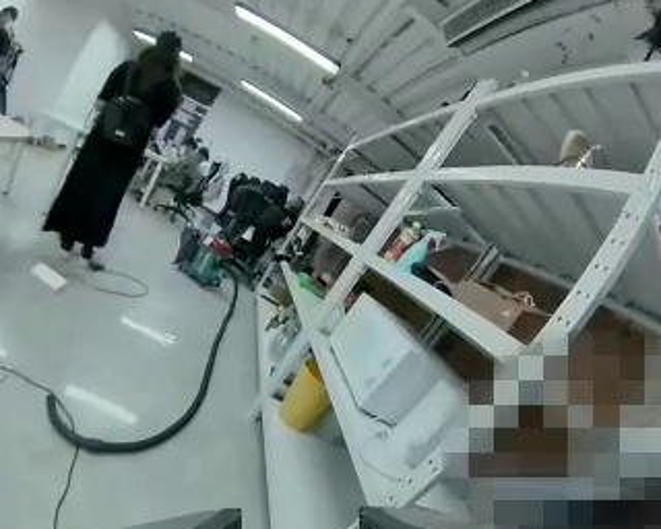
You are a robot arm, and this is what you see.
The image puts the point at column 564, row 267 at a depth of 1.1 meters.
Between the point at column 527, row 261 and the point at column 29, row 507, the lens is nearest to the point at column 29, row 507.
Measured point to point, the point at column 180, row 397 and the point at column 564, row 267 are 1.8 meters apart.
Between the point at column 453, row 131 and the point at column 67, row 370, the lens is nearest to the point at column 67, row 370.
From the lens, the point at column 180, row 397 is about 1.3 meters away.
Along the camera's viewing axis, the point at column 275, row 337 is 2.0 meters out.
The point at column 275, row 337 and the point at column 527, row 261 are 1.5 meters apart.
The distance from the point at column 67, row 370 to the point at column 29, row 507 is 0.6 meters.
